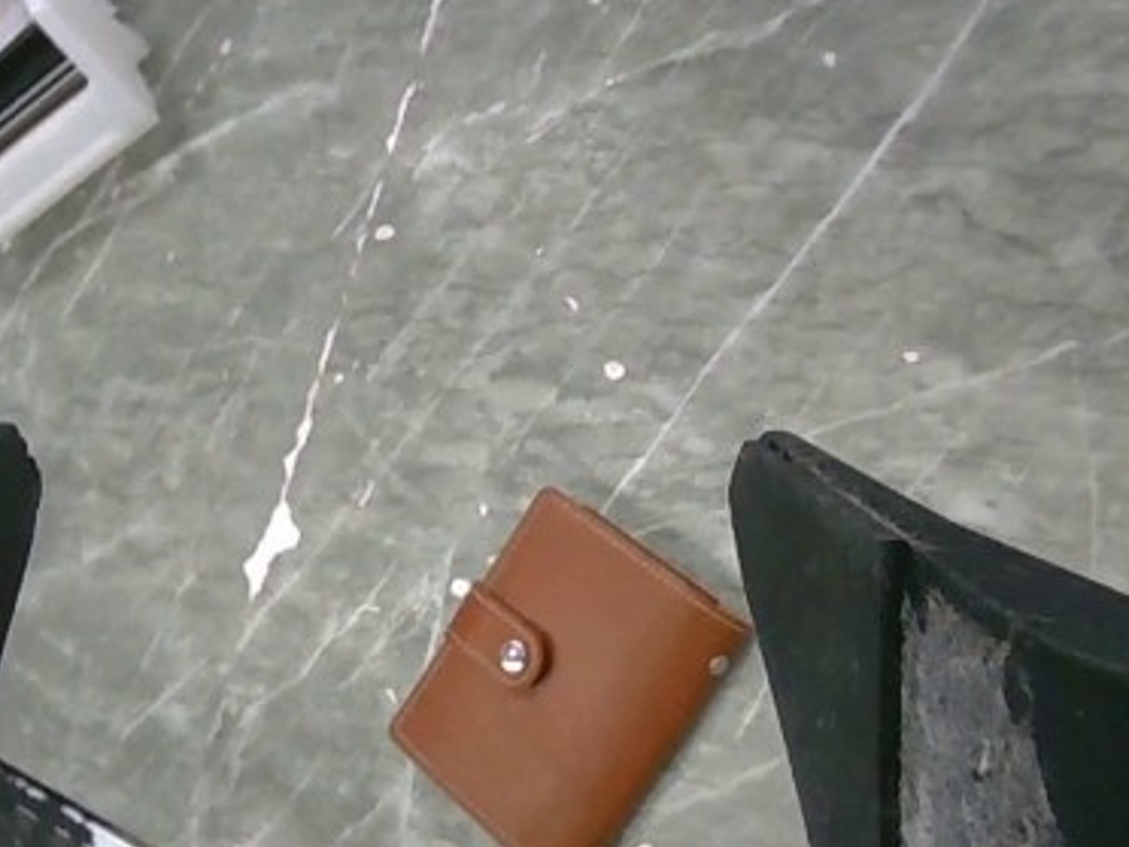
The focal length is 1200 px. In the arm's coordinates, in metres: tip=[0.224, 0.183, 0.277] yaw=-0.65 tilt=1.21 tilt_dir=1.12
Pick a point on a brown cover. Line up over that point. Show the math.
Brown cover: at (547, 748)
Going straight down, the gripper lands at: (801, 566)
Gap right in the image ≈ -0.080 m
Gap up in the image ≈ -0.056 m
Image right, in the arm's axes = (cos(yaw), sin(yaw)) = (cos(-0.65), sin(-0.65)) = (0.796, -0.605)
Image up, in the arm's axes = (-sin(yaw), cos(yaw)) = (0.605, 0.796)
Move = gap right × image right + gap up × image up = -0.080 × (0.796, -0.605) + (-0.056) × (0.605, 0.796) = (-0.098, 0.004) m
Goal = tip + move = (0.224, 0.183) + (-0.098, 0.004) = (0.126, 0.187) m
Distance to move = √((-0.098)² + 0.004²) = 0.098 m
Lined up to begin with (within 0.02 m)? 0.098 ≥ 0.02, so no
